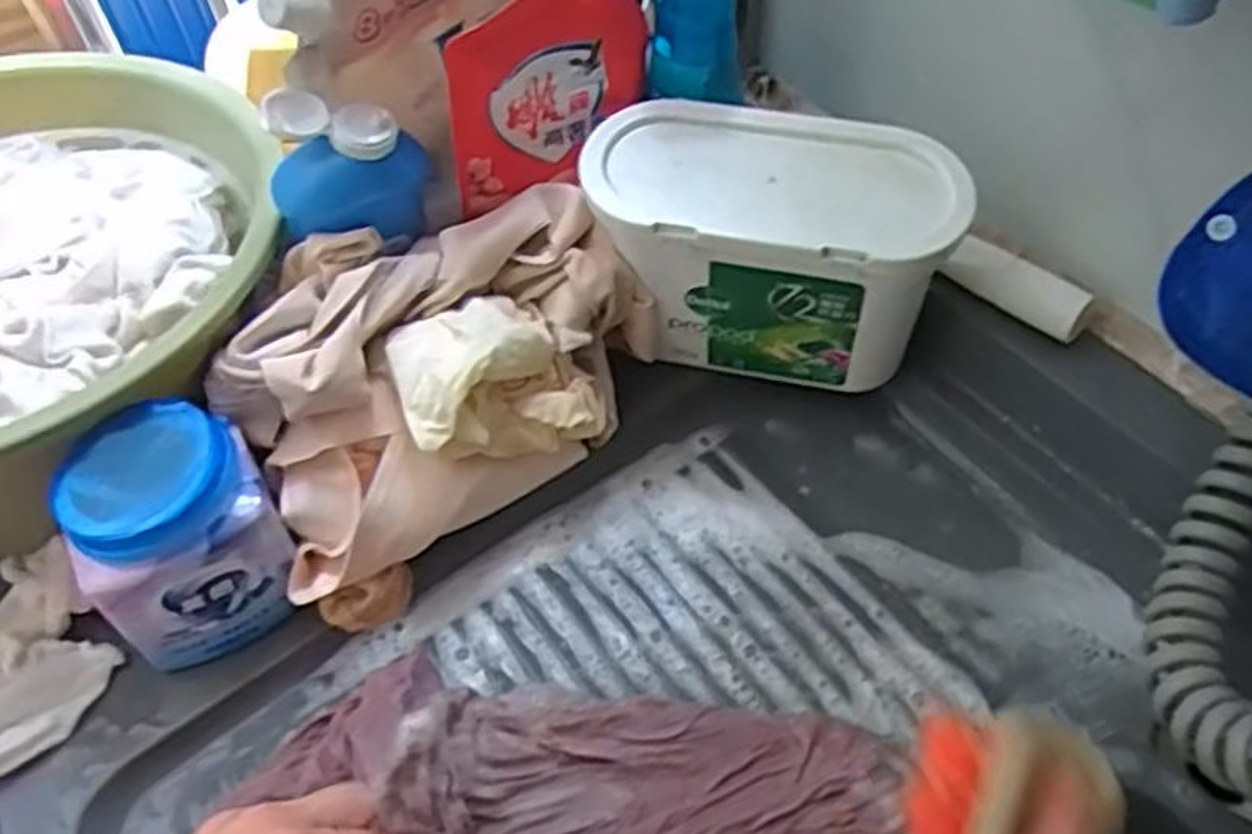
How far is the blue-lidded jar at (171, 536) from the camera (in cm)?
48.3
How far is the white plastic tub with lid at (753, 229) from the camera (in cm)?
58.2
